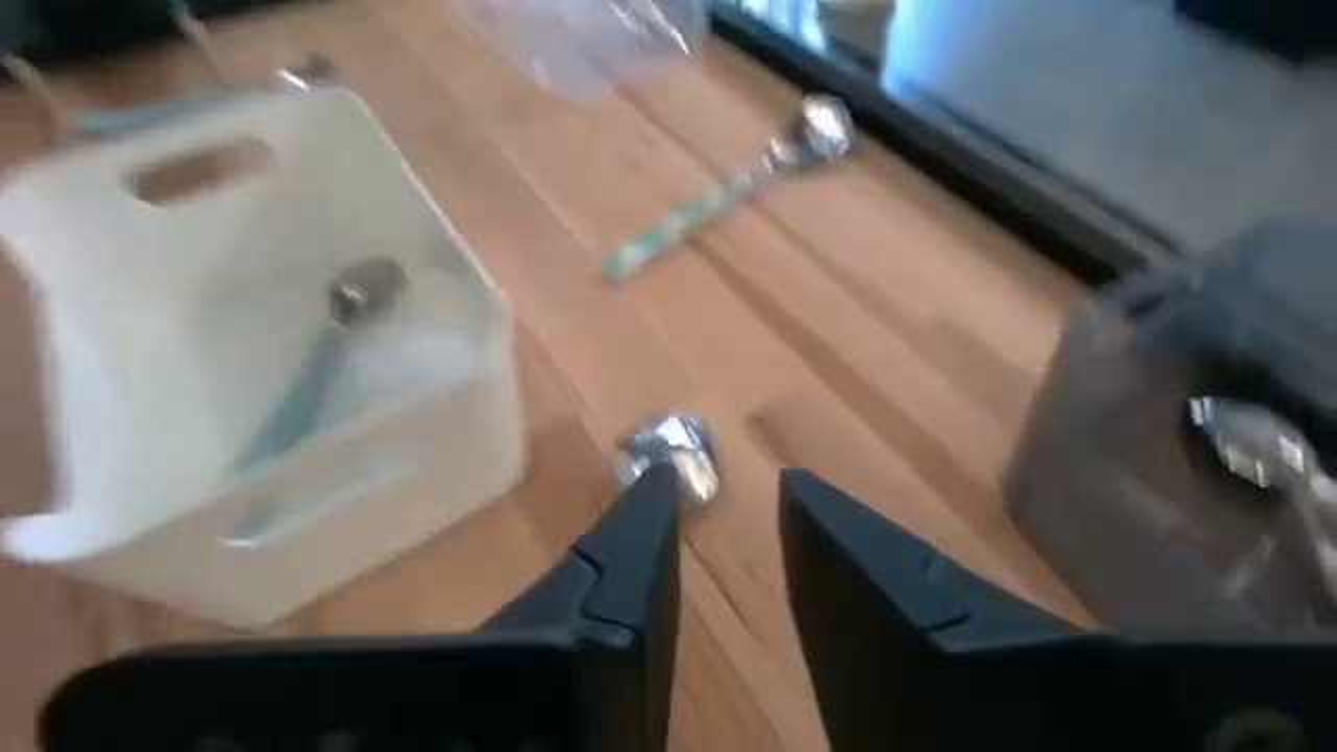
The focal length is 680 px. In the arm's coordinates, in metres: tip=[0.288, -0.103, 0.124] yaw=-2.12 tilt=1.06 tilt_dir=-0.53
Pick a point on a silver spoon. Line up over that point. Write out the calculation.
Silver spoon: at (1252, 437)
Spot straight below the gripper: (731, 710)
Error right in the image ≈ 0.202 m
Error up in the image ≈ 0.091 m
Image right, in the arm's axes = (cos(yaw), sin(yaw)) = (cos(-2.12), sin(-2.12)) = (-0.522, -0.853)
Image up, in the arm's axes = (-sin(yaw), cos(yaw)) = (0.853, -0.522)
Move = error right × image right + error up × image up = 0.202 × (-0.522, -0.853) + 0.091 × (0.853, -0.522) = (-0.028, -0.220) m
New position = tip + move = (0.288, -0.103) + (-0.028, -0.220) = (0.260, -0.323) m
Length of the move = √((-0.028)² + (-0.220)²) = 0.222 m
Already lined up (within 0.02 m)? 0.222 ≥ 0.02, so no
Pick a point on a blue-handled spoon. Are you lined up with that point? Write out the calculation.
Blue-handled spoon: at (314, 377)
Spot straight below the gripper: (731, 710)
Error right in the image ≈ -0.174 m
Error up in the image ≈ 0.131 m
Image right, in the arm's axes = (cos(yaw), sin(yaw)) = (cos(-2.12), sin(-2.12)) = (-0.522, -0.853)
Image up, in the arm's axes = (-sin(yaw), cos(yaw)) = (0.853, -0.522)
Move = error right × image right + error up × image up = -0.174 × (-0.522, -0.853) + 0.131 × (0.853, -0.522) = (0.203, 0.080) m
New position = tip + move = (0.288, -0.103) + (0.203, 0.080) = (0.491, -0.023) m
Length of the move = √(0.203² + 0.080²) = 0.218 m
Lined up (within 0.02 m)? 0.218 ≥ 0.02, so no
